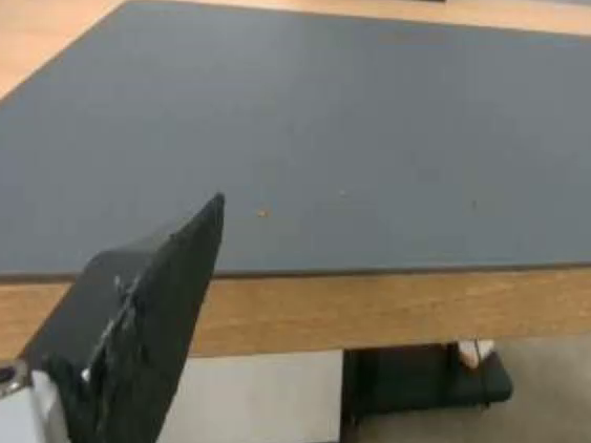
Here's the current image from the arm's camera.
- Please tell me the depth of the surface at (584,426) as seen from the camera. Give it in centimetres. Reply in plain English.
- Around 120.9 cm.
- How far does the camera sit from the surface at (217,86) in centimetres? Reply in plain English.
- That's 36.0 cm.
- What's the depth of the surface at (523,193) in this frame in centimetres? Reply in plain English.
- The surface at (523,193) sits about 25.9 cm away.
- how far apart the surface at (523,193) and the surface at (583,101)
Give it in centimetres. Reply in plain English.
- I'd say 17.8 cm.
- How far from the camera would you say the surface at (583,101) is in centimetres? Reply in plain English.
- About 38.4 cm from the camera.
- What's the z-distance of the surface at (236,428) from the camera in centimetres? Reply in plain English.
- Close to 110.5 cm.
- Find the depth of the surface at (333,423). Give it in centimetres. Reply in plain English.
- The depth is 111.1 cm.
